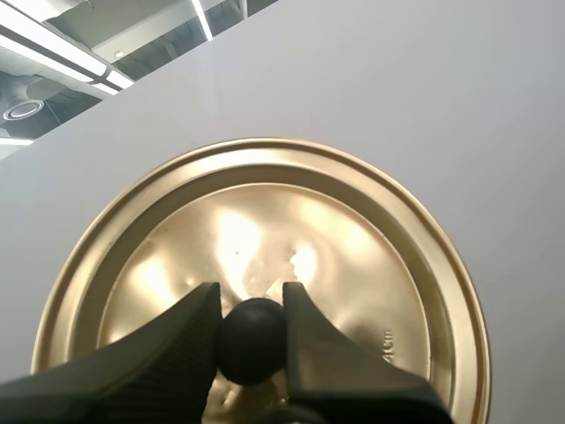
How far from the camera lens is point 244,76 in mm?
252

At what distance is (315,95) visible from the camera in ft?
0.795

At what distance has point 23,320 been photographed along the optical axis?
8.03 inches

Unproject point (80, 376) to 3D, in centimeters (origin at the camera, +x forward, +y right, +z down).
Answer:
(6.1, -3.8, 3.0)

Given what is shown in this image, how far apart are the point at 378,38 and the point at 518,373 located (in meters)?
0.234

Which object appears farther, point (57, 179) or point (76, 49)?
point (76, 49)

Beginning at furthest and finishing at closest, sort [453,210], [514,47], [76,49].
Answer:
[76,49]
[514,47]
[453,210]

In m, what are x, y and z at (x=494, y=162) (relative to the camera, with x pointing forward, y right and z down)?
(0.215, 0.130, -0.030)

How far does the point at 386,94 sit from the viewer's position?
23.9cm

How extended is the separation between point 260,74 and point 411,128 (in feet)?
0.376

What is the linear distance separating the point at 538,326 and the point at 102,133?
0.297 m

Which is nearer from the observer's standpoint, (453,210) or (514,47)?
(453,210)

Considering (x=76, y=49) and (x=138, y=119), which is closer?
(x=138, y=119)

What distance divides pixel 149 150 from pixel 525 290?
24.7cm

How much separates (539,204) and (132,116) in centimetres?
27.4

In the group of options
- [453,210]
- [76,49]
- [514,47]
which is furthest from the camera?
[76,49]

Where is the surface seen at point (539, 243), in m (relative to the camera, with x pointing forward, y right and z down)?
(0.196, 0.145, 0.020)

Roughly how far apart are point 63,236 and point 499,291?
0.872 ft

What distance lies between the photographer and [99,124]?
24.5cm

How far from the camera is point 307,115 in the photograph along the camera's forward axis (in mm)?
237

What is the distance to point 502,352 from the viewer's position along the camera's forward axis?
0.178 meters

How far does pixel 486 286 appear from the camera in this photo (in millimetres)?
190

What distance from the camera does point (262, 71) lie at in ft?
0.827
